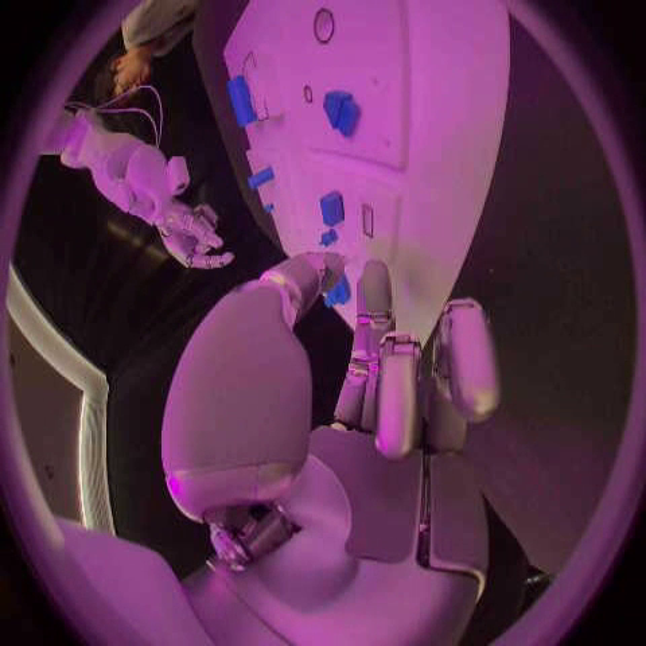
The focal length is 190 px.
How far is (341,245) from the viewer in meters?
0.193

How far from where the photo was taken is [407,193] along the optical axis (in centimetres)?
9.8

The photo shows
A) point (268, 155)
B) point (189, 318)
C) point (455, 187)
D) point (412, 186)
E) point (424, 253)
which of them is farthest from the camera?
point (189, 318)

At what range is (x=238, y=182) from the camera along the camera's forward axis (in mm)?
478

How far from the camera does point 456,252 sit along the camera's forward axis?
92 millimetres

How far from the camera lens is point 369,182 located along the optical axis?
0.115 meters

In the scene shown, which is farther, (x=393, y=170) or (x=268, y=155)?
(x=268, y=155)

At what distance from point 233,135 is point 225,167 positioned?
0.729 feet

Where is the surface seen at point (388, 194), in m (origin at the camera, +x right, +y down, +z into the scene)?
(0.043, -0.071, 0.109)

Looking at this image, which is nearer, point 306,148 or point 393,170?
point 393,170

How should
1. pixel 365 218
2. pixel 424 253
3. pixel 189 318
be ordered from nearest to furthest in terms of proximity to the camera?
1. pixel 424 253
2. pixel 365 218
3. pixel 189 318

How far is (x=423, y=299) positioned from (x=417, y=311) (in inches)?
0.57

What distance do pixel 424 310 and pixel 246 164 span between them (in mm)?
430

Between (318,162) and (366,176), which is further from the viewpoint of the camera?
(318,162)

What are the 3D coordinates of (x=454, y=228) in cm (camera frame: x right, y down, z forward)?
(7.5, -4.5, 8.5)

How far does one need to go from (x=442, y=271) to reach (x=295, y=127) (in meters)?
0.169

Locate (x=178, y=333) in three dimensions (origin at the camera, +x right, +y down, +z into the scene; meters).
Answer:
(-0.744, 0.037, 0.747)

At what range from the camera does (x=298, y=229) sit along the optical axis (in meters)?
0.268

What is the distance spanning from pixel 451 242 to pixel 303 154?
0.496ft

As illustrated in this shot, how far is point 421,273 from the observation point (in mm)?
123

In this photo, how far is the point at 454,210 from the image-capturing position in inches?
3.14

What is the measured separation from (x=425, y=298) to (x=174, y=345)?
3.430ft

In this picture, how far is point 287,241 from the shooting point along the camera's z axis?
347mm
